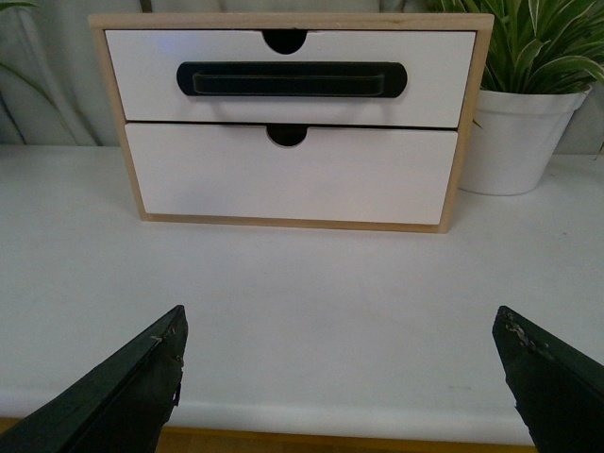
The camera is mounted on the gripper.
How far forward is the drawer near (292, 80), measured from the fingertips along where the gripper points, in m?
0.261 m

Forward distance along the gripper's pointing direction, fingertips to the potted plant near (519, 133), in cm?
36.1 cm

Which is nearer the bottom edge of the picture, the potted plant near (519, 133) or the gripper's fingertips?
the gripper's fingertips

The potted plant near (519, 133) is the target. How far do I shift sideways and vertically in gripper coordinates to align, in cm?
24.5 cm right and 5.0 cm down

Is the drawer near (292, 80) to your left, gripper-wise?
yes

